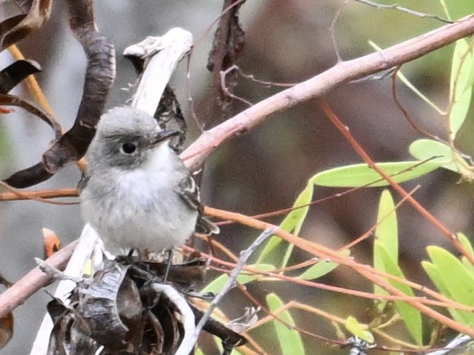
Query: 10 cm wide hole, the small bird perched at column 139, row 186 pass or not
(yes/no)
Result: Yes.
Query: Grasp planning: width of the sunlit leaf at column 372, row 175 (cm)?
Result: 1.2 cm.
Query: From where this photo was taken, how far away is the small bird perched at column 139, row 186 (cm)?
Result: 50.1 cm.
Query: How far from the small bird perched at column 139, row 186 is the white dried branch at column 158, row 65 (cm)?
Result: 6.5 cm.
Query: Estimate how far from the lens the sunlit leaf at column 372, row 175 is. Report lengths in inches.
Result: 21.8 in.
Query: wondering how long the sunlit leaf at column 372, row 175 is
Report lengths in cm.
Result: 7.3 cm.
